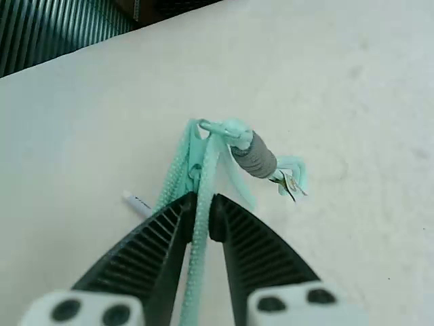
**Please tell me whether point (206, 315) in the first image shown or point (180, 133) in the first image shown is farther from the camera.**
Point (180, 133) in the first image shown

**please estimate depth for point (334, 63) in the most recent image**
315 mm

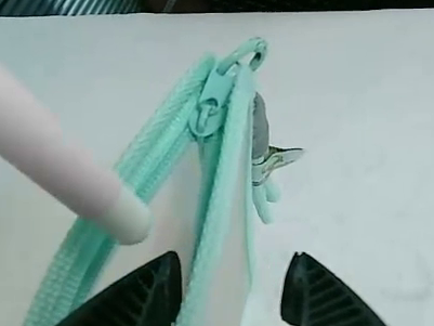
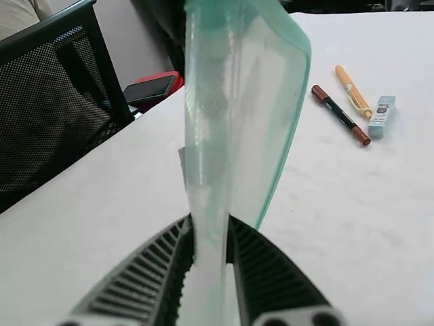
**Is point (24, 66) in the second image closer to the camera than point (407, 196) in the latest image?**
No

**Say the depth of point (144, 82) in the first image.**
395 mm

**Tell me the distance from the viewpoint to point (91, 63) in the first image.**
439 mm

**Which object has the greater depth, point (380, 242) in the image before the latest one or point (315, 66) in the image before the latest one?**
Point (315, 66) in the image before the latest one

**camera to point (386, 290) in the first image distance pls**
251 mm

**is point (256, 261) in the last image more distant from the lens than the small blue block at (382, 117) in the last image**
No

